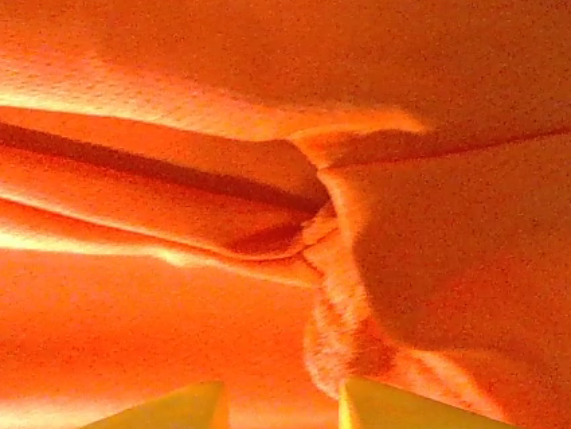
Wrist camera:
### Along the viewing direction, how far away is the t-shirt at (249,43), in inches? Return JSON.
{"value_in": 3.8}

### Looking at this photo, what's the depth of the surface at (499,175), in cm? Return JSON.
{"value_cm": 10.1}

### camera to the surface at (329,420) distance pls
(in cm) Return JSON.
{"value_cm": 14.0}

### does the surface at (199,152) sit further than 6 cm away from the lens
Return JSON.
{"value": true}

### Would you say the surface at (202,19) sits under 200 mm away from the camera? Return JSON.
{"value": true}

